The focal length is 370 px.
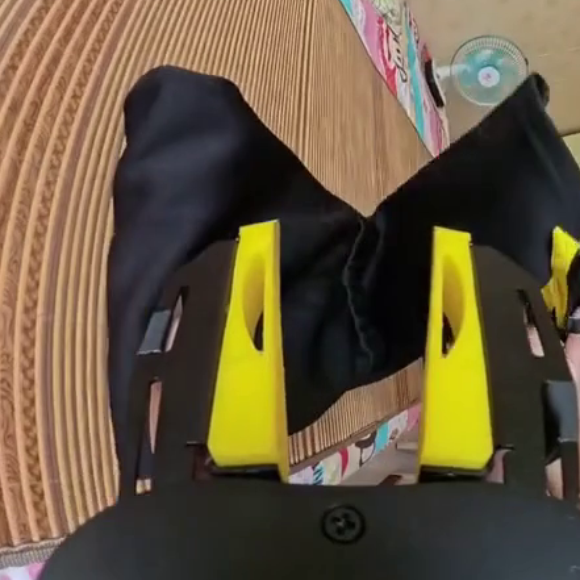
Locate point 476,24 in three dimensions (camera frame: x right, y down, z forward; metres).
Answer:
(0.866, -1.277, 1.333)

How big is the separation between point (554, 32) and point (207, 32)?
1984 mm

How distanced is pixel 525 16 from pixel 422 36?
539 mm

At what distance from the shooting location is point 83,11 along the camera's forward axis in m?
0.204

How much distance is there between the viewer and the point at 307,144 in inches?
18.84

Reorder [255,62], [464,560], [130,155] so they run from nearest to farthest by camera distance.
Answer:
[464,560], [130,155], [255,62]

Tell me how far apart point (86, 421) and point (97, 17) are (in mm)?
281

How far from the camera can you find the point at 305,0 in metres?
0.499

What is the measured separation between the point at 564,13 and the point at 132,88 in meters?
2.047

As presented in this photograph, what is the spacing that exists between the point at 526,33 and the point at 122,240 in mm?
2084

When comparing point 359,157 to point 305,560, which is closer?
point 305,560

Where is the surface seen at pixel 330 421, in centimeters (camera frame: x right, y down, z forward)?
(4.5, 15.9, 43.8)

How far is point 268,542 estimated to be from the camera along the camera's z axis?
5.1cm

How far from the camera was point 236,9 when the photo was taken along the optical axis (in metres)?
0.352

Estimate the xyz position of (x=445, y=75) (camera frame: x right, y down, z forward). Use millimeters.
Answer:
(750, -1063, 1532)

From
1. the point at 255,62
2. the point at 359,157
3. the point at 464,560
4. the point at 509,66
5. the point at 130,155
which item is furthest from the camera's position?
the point at 509,66

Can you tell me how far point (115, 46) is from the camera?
0.233 meters

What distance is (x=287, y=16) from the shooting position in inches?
17.61

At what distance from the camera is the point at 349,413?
0.482 m

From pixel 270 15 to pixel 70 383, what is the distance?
47.9 cm

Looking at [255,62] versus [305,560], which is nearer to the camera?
[305,560]

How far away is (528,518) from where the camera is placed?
4.6cm

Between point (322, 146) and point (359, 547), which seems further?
point (322, 146)
